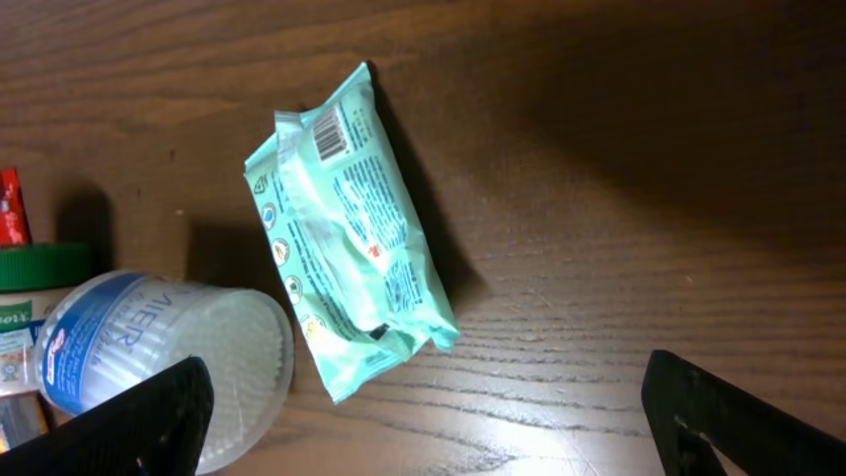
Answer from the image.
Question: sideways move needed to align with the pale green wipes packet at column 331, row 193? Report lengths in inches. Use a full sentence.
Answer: In the left-right direction, the pale green wipes packet at column 331, row 193 is displaced from the claw by 1.5 inches left.

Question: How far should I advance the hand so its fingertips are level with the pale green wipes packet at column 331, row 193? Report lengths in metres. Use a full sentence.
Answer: In the pointing direction, the distance still to close between the jaws and the pale green wipes packet at column 331, row 193 is 0.104 metres.

